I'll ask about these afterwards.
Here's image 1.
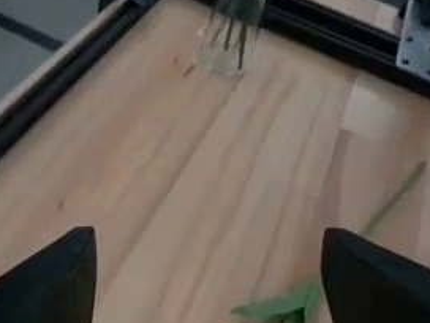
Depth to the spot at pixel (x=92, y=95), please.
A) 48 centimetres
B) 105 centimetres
A)

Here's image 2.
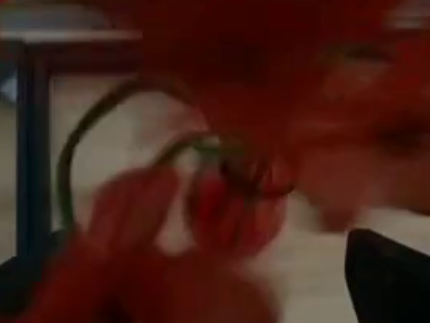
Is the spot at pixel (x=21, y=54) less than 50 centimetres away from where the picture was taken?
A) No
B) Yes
B)

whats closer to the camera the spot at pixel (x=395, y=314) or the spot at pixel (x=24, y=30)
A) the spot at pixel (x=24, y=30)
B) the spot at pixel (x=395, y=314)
B)

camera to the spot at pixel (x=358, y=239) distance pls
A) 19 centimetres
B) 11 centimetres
B)

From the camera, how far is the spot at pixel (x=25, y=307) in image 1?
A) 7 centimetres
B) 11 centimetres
A)

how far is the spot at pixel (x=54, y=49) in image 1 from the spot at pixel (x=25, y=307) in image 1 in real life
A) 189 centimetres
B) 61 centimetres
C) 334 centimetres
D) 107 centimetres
A)

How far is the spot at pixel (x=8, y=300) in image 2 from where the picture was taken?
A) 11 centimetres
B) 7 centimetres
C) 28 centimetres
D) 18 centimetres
B)

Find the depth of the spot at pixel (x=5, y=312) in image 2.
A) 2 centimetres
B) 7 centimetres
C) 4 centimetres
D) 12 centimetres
B)

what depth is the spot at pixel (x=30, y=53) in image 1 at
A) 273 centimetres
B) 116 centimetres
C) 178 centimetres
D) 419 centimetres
C)

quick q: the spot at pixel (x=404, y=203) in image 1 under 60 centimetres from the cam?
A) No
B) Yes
B)

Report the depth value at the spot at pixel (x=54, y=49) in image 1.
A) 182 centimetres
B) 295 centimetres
A)

